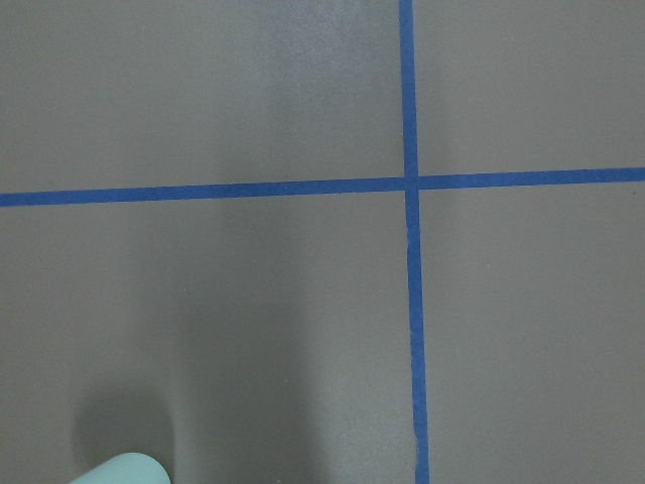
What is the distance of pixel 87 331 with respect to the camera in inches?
13.58

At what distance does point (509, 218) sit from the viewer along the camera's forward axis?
1.105 feet

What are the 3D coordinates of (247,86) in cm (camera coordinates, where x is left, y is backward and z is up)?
(5.6, -34.6, 11.5)

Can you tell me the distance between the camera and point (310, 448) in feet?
1.11

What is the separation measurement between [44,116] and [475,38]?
1.070 feet

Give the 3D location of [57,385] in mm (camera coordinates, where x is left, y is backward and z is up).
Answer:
(197, -344, -108)

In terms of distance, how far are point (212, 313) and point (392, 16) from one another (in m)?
0.26

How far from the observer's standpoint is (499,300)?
0.34 metres

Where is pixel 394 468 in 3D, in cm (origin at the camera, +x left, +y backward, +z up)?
(-5.2, -33.5, -16.5)

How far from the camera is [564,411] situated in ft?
1.09

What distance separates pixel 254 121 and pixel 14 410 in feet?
0.92

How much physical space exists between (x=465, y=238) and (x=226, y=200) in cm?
17.7

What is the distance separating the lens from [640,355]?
13.08 inches

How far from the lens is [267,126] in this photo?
344 mm

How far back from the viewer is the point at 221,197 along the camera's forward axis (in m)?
0.34

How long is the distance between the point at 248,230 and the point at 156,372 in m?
0.12

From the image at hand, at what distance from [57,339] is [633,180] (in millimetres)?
438

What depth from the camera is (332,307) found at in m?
0.34
